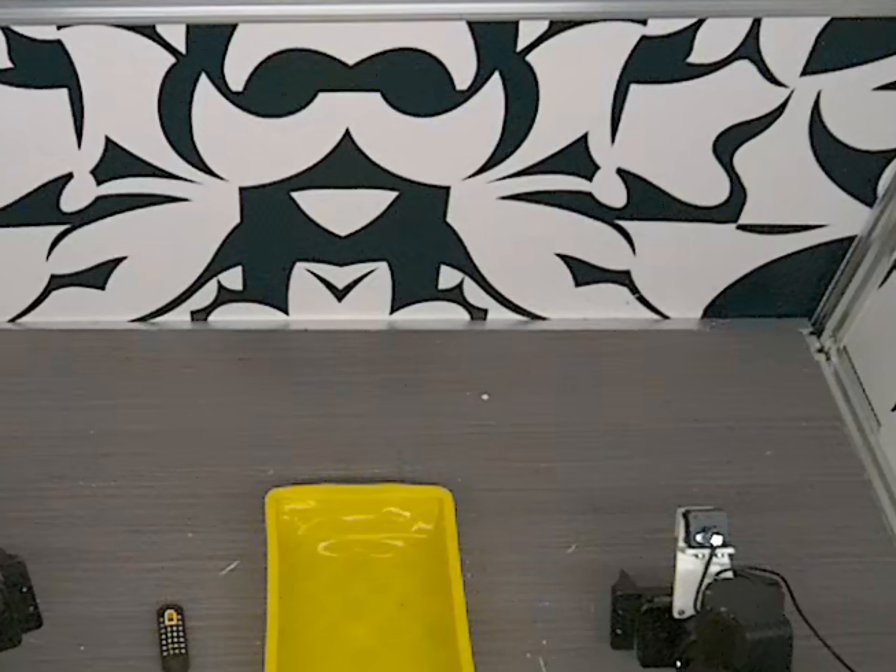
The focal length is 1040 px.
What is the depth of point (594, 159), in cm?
112.1
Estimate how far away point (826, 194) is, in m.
1.13
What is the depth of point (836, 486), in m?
1.14
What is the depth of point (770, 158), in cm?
111.3
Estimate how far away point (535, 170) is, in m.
1.12
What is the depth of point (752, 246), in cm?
120.0
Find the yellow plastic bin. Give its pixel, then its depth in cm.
(368, 637), 97.1 cm
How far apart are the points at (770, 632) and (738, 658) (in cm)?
3.0
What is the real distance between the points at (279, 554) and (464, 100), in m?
0.50
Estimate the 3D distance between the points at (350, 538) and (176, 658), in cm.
21.9
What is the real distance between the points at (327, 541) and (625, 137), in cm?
52.8
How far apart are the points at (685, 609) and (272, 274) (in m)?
0.61
